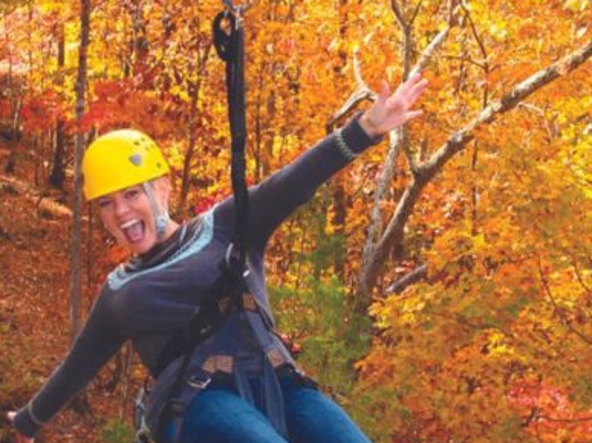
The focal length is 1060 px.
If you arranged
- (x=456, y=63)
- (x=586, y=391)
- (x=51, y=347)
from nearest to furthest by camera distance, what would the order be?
1. (x=586, y=391)
2. (x=456, y=63)
3. (x=51, y=347)

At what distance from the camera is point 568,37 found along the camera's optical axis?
10624 millimetres

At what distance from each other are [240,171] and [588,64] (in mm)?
11021

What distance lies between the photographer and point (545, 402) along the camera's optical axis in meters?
10.1

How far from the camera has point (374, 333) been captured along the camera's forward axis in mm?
10590

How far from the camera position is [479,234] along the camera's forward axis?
9.09 metres

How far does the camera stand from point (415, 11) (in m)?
8.78

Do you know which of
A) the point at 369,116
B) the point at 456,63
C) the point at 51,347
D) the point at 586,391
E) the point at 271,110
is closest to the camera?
the point at 369,116

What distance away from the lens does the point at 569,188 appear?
27.2 ft

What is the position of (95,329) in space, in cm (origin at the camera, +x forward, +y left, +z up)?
(366, 70, -38)

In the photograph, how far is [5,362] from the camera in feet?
51.5

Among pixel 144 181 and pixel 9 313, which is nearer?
pixel 144 181

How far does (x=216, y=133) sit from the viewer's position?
16323 millimetres

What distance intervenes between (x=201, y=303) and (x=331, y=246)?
647cm

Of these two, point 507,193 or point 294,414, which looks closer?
point 294,414

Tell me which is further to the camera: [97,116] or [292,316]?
[97,116]

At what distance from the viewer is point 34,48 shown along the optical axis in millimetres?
24540

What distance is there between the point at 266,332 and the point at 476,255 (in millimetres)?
6322

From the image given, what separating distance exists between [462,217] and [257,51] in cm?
420

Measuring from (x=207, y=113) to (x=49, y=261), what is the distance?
22.5 ft

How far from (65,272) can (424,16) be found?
11.5 m

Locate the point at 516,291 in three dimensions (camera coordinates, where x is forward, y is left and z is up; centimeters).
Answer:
(875, -174, -57)

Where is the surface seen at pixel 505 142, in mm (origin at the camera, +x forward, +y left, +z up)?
(8888, -1668, 625)
